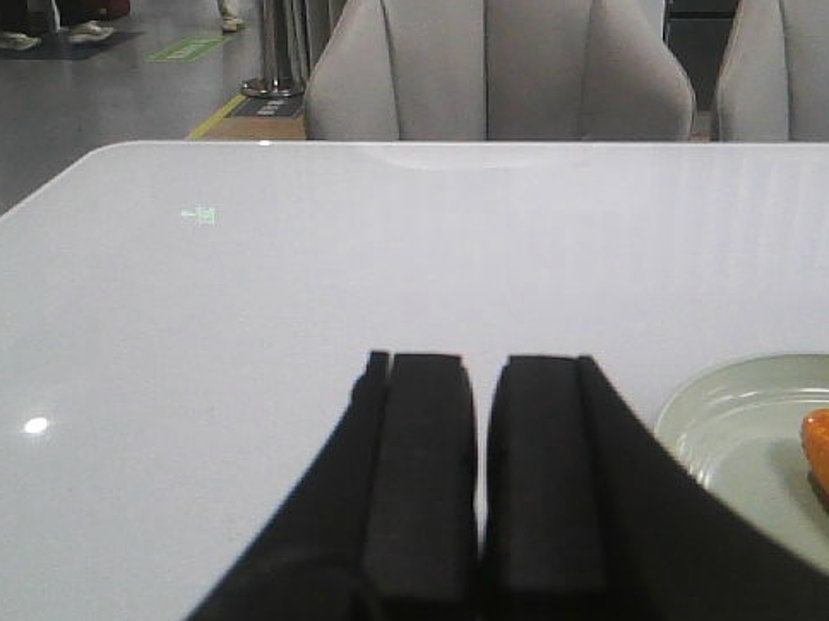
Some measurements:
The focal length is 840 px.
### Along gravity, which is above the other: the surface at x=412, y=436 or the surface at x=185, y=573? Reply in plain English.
It's the surface at x=412, y=436.

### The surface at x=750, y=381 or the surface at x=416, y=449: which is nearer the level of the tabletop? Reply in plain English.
It's the surface at x=750, y=381.

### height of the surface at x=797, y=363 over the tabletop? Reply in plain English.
Its height is 2.8 centimetres.

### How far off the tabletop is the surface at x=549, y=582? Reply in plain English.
It's 20.2 centimetres up.

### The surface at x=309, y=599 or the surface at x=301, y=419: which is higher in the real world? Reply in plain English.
It's the surface at x=309, y=599.

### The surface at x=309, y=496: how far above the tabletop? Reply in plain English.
It's 20.5 centimetres up.

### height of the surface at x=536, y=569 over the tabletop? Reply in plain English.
Its height is 20.2 centimetres.

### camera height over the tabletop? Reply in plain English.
The camera is at 26.1 centimetres.

